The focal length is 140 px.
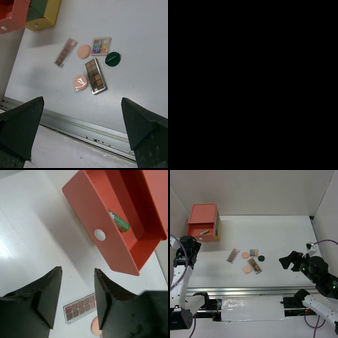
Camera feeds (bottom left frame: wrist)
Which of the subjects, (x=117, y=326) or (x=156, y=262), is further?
(x=156, y=262)

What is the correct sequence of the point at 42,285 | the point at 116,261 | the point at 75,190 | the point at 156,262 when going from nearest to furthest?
the point at 42,285, the point at 75,190, the point at 116,261, the point at 156,262

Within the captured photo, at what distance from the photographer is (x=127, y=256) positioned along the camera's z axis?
21.8 cm

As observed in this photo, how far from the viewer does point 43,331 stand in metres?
0.081

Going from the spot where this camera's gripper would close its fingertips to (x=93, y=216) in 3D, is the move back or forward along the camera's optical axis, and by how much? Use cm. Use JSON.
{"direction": "forward", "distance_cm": 6.1}

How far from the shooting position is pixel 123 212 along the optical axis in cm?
29.9

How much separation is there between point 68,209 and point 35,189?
100 millimetres

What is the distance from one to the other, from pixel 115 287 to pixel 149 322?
0.182ft

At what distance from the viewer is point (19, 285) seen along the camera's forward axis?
31.4cm

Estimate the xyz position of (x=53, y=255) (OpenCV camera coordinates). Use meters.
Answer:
(-0.082, 0.003, 0.363)

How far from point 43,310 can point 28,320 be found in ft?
0.067

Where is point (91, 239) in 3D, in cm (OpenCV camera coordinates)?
(2.3, -4.6, 44.0)

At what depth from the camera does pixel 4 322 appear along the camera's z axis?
4.6cm

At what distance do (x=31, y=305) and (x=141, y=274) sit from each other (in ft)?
1.990

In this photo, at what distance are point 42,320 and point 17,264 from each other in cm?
26.8

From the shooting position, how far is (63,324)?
0.374 metres

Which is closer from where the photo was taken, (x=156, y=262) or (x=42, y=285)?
(x=42, y=285)

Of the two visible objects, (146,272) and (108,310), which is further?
(146,272)

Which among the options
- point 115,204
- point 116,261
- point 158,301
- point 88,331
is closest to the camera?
point 158,301

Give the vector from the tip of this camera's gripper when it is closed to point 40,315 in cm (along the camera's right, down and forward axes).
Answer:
(-1.6, 1.6, -7.5)

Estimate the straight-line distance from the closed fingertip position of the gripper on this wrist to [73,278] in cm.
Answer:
25.6

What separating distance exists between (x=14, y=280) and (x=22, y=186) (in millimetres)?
222

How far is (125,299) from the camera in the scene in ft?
0.219

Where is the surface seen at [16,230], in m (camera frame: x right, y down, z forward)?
(-0.155, -0.055, 0.314)

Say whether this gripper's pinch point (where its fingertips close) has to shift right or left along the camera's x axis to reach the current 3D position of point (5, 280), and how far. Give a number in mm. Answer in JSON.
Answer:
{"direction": "left", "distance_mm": 165}

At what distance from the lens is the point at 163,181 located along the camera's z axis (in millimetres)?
269

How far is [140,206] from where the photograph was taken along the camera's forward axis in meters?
0.294
